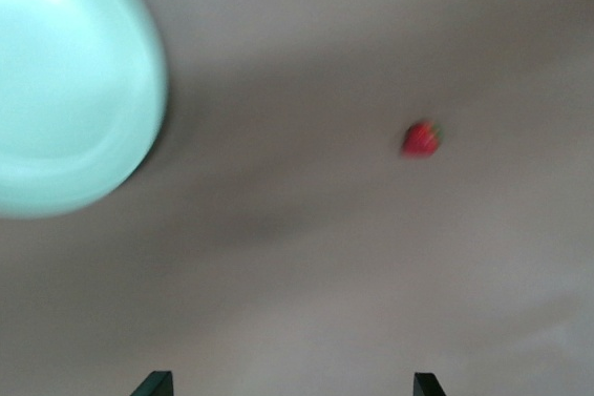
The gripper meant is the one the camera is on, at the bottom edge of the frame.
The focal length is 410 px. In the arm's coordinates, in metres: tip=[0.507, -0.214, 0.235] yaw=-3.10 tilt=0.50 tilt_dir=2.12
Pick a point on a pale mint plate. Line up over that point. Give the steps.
Pale mint plate: pixel (76, 75)
Where the gripper would land: (238, 170)
Offset right in the image ~ -0.108 m
Offset up in the image ~ 0.090 m
Image right, in the arm's axes = (cos(yaw), sin(yaw)) = (cos(-3.10), sin(-3.10)) = (-0.999, -0.042)
Image up, in the arm's axes = (-sin(yaw), cos(yaw)) = (0.042, -0.999)
Move = offset right * image right + offset up * image up = -0.108 * (-0.999, -0.042) + 0.090 * (0.042, -0.999) = (0.112, -0.085) m
Target = tip + move = (0.507, -0.214) + (0.112, -0.085) = (0.619, -0.299) m
Distance to move = sqrt(0.112**2 + (-0.085)**2) = 0.141 m
Lined up before the move (within 0.02 m)? 0.141 >= 0.02, so no
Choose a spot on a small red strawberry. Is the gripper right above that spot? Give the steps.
Small red strawberry: pixel (423, 136)
Where the gripper would land: (238, 170)
Offset right in the image ~ 0.172 m
Offset up in the image ~ 0.019 m
Image right, in the arm's axes = (cos(yaw), sin(yaw)) = (cos(-3.10), sin(-3.10)) = (-0.999, -0.042)
Image up, in the arm's axes = (-sin(yaw), cos(yaw)) = (0.042, -0.999)
Move = offset right * image right + offset up * image up = 0.172 * (-0.999, -0.042) + 0.019 * (0.042, -0.999) = (-0.171, -0.026) m
Target = tip + move = (0.507, -0.214) + (-0.171, -0.026) = (0.336, -0.240) m
Distance to move = sqrt((-0.171)**2 + (-0.026)**2) = 0.173 m
Lined up (within 0.02 m)? 0.173 >= 0.02, so no
